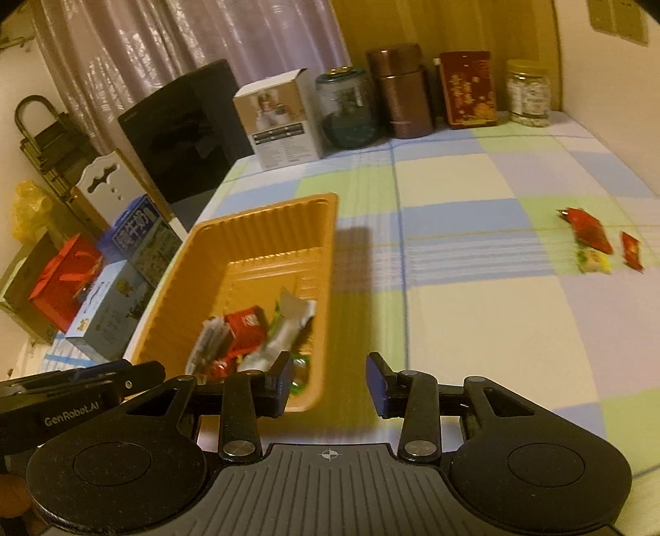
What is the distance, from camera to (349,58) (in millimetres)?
534

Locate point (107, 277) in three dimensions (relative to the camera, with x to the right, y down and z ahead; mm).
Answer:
(-634, -22, 727)

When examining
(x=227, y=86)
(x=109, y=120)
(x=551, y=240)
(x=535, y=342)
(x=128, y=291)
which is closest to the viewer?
(x=535, y=342)

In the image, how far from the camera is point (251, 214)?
1.292ft

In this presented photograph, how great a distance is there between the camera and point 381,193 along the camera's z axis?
46.0cm

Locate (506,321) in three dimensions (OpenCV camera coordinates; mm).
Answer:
(170, 35, 256)

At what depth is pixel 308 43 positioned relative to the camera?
111.0cm

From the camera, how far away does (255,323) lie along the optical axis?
320 mm

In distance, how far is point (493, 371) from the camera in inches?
9.07

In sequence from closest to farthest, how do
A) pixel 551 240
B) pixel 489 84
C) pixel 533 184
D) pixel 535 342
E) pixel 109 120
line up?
pixel 535 342, pixel 551 240, pixel 533 184, pixel 489 84, pixel 109 120

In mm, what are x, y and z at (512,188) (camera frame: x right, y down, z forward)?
(272, -142, 378)

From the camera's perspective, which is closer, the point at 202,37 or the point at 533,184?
the point at 533,184

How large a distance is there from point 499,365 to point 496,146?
42.9 centimetres

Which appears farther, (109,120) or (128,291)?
(109,120)

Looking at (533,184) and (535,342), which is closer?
(535,342)

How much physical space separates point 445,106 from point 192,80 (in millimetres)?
650

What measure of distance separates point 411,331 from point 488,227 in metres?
0.175

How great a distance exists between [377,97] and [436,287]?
451 mm

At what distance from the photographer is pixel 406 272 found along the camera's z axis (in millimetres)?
338

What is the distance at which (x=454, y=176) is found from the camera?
436 millimetres

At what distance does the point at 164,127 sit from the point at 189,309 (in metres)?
0.706

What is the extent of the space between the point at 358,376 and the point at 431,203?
266 millimetres

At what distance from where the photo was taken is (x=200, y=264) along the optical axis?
15.59 inches
